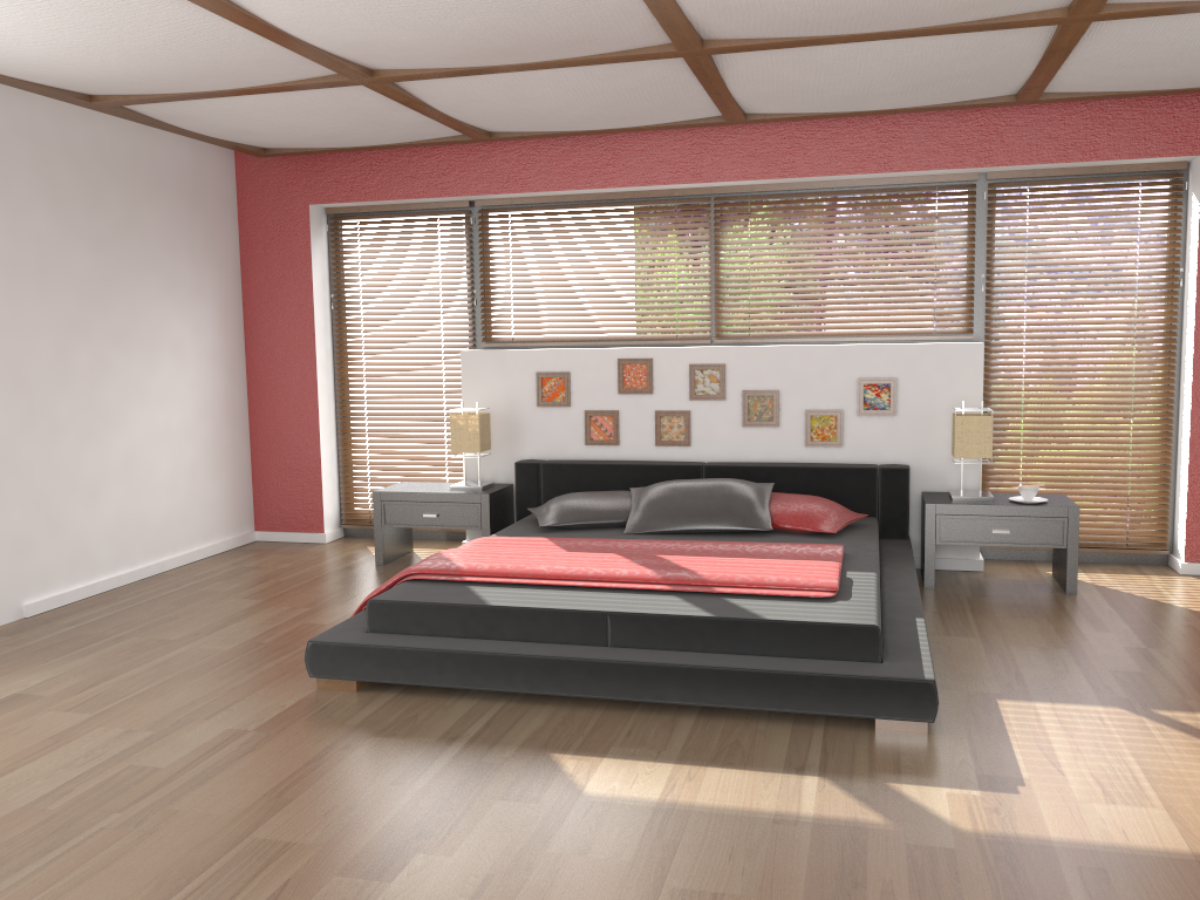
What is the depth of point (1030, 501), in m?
5.103
